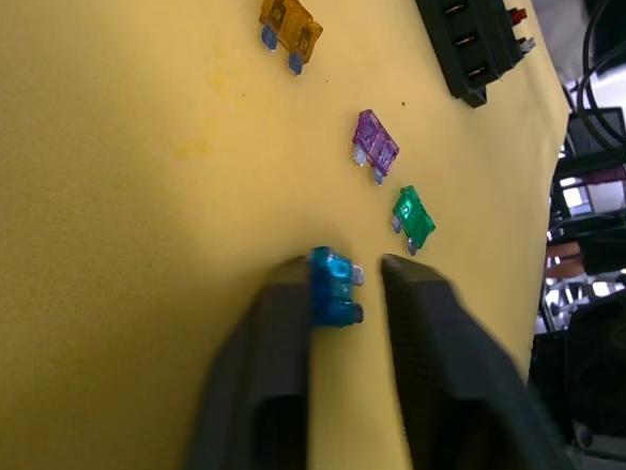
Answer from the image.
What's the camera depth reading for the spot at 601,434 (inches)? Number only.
9.4
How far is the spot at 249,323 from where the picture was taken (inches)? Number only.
2.8
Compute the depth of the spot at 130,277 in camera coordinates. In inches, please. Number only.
2.7
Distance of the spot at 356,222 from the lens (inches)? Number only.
4.8
